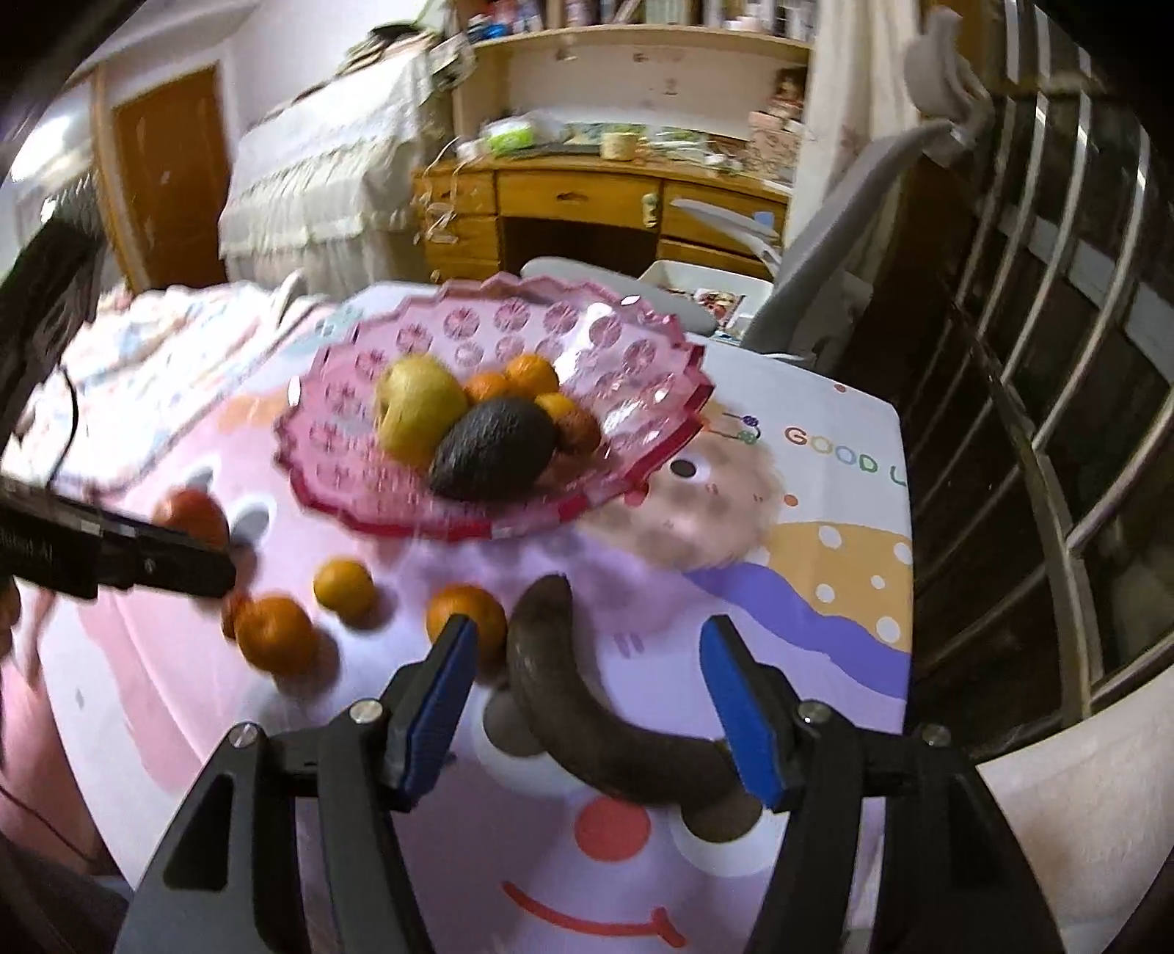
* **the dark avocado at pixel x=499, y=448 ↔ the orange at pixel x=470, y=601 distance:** 84 mm
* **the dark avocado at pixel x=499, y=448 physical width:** 56 mm
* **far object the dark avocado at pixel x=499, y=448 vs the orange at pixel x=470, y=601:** The dark avocado
